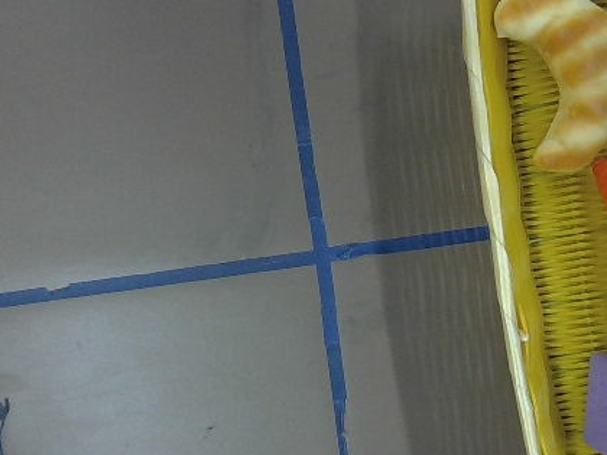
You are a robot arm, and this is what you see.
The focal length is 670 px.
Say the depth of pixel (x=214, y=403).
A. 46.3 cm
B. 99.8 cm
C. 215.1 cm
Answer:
A
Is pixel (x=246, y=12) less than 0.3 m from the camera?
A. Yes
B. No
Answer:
B
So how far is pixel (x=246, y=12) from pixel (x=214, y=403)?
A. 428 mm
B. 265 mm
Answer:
B
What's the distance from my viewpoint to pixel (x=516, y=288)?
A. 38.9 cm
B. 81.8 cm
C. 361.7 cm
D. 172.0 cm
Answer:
A
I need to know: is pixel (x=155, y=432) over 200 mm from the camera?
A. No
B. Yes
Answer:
B
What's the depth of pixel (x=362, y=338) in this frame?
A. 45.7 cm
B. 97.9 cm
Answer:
A
